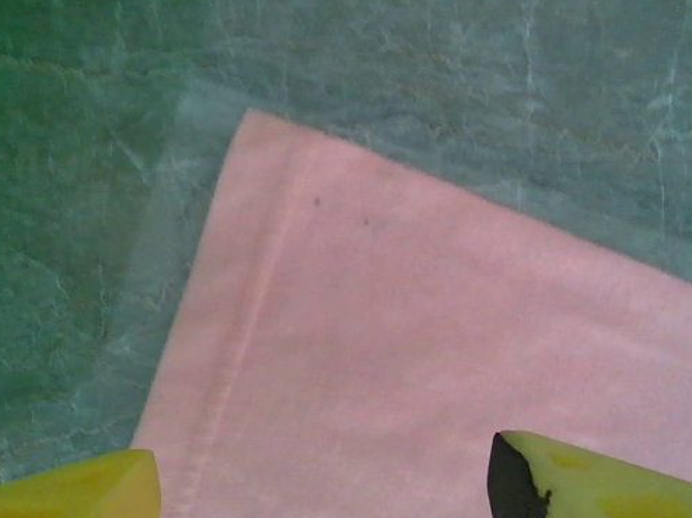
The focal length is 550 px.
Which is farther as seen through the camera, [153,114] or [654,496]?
[153,114]

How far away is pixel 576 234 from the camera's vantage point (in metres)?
0.163

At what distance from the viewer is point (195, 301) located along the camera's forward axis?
0.520ft

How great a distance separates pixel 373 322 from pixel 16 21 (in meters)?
0.132

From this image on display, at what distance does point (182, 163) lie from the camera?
15.4 cm

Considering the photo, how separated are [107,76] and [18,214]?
4.7 centimetres

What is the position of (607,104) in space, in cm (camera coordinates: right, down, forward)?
(7.4, -4.4, 15.9)

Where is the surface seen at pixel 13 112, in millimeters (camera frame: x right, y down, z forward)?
(-95, -42, 150)

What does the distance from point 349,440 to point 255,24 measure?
0.123 metres

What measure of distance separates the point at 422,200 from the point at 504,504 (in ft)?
0.296

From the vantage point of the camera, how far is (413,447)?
0.546 ft

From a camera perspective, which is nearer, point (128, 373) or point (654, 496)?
point (654, 496)

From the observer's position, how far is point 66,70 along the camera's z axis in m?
0.150

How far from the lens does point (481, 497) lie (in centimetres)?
16.9

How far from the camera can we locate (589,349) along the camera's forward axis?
16.6 centimetres

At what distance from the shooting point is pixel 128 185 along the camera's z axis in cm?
15.4

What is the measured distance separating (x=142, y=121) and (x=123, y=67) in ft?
0.051

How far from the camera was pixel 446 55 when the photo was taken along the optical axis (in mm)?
156

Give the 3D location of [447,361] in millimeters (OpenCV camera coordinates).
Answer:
(30, 30, 164)

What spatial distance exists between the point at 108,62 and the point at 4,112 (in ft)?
0.109

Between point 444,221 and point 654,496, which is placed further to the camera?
point 444,221
